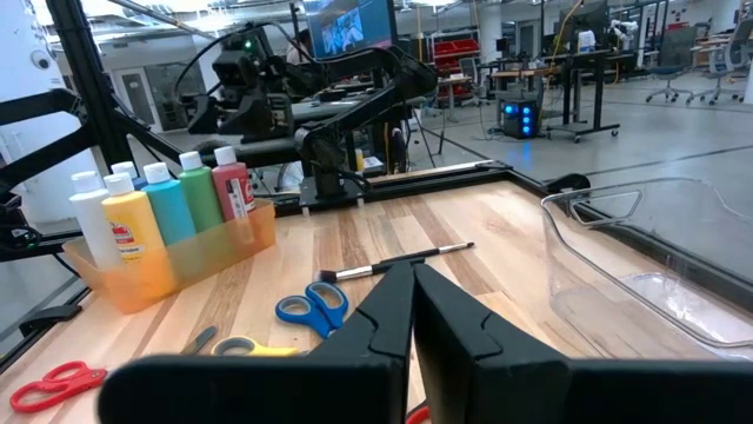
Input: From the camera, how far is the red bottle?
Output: Approximately 545 millimeters.
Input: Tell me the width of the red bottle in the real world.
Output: Approximately 46 millimeters.
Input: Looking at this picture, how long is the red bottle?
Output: Approximately 104 millimeters.
